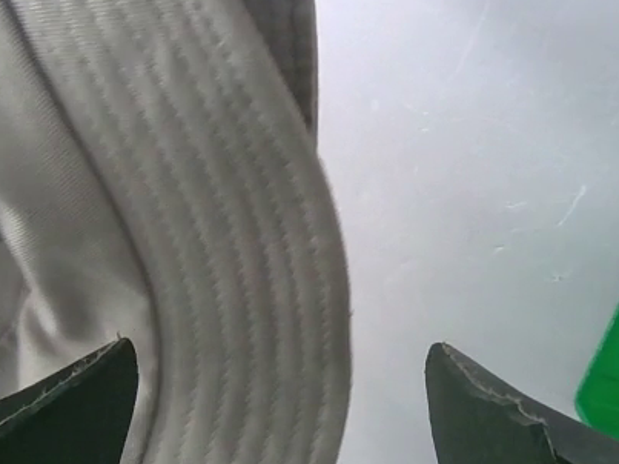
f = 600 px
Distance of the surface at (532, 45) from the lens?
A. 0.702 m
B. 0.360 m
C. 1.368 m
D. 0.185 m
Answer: A.
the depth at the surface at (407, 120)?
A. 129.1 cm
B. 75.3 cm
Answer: B.
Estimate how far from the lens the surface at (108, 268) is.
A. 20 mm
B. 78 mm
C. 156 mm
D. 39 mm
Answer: C.
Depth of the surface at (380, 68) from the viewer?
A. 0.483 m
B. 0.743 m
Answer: B.
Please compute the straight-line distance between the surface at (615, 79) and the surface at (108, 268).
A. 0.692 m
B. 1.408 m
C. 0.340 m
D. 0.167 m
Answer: A.
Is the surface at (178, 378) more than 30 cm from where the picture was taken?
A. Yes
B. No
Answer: B.
